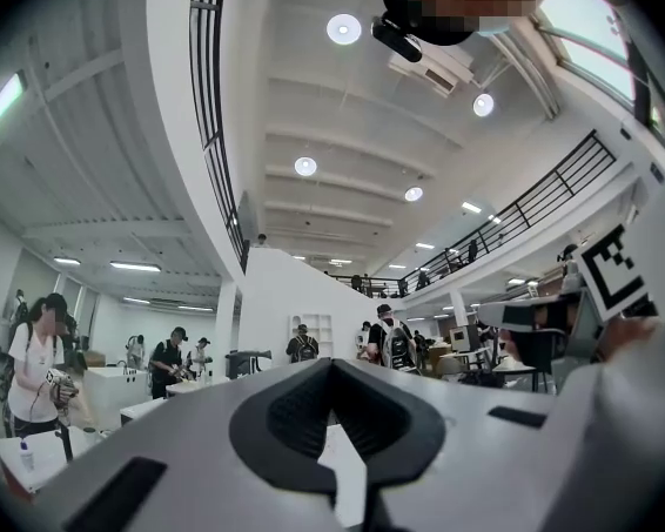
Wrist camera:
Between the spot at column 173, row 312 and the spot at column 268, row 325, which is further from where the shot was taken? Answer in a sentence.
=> Between the spot at column 173, row 312 and the spot at column 268, row 325, the one that lies farther from the camera is the spot at column 173, row 312.
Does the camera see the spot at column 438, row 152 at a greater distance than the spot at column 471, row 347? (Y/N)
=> Y
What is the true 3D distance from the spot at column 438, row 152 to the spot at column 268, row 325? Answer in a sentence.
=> As the crow flies, the spot at column 438, row 152 to the spot at column 268, row 325 is 7.36 metres.
